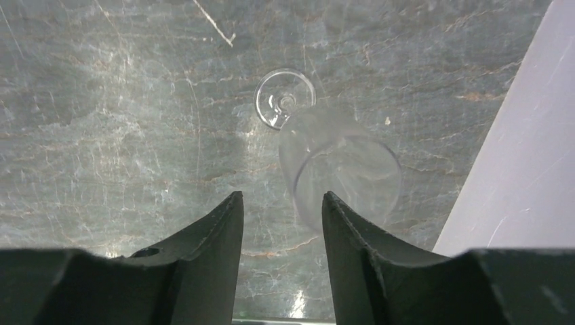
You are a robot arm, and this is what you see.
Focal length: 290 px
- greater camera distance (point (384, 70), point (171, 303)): Point (384, 70)
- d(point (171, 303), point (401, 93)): 348 mm
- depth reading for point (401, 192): 401 mm
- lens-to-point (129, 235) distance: 357 mm
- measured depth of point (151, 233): 361 mm
